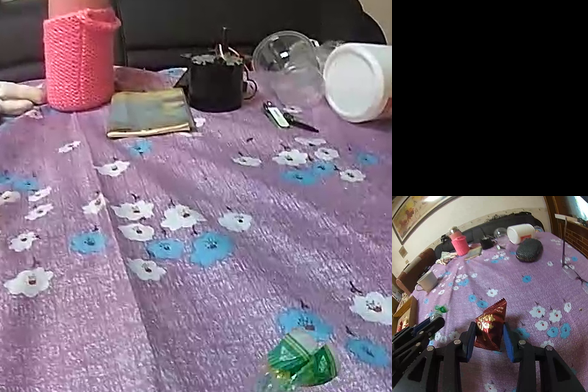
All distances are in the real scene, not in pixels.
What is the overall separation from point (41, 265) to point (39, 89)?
32.6 centimetres

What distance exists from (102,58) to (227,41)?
3.320 feet

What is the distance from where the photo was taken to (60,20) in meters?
0.441

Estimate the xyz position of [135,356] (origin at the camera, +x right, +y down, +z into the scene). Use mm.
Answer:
(-28, 69, 187)

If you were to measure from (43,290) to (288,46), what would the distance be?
0.389 m

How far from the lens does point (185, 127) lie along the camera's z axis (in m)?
0.418

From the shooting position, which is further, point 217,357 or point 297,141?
point 297,141

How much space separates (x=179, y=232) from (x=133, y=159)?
0.121 meters

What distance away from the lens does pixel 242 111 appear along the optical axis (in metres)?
0.474

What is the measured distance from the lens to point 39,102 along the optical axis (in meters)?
0.504

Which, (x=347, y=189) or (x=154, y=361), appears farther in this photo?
(x=347, y=189)

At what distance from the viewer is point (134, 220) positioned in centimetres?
28.2

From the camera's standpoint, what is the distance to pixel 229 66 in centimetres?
45.8

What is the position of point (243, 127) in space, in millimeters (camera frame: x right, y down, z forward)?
(43, -66, 419)

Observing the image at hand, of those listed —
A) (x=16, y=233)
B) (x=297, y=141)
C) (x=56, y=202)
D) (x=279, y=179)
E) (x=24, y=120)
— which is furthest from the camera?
(x=24, y=120)

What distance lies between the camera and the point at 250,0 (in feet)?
4.535

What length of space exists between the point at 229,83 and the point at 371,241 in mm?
263

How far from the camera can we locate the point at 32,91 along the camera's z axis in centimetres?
50.1

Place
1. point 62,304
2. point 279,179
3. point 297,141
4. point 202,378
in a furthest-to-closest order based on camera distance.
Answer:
1. point 297,141
2. point 279,179
3. point 62,304
4. point 202,378

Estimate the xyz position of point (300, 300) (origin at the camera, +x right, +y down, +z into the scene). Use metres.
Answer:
(0.053, 0.052, 0.216)

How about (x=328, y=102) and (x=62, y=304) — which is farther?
(x=328, y=102)

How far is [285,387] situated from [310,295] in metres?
0.115

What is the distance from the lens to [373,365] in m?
0.178
